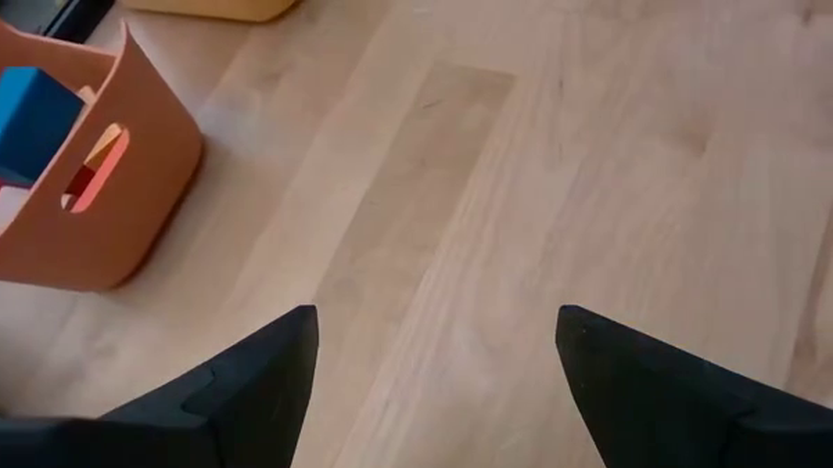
Is the tool tip left of the blue cube located at (x=24, y=119)? Answer in JSON.

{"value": false}

how much further does the gripper need to advance to be level with the blue cube located at (x=24, y=119)
Measure in inches. Answer in JSON.

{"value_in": 6.3}

In the gripper frame, how far must I translate up or down so I'm aligned with the blue cube located at (x=24, y=119)? Measure in inches. Answer in JSON. Positive means down.

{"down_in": -1.6}

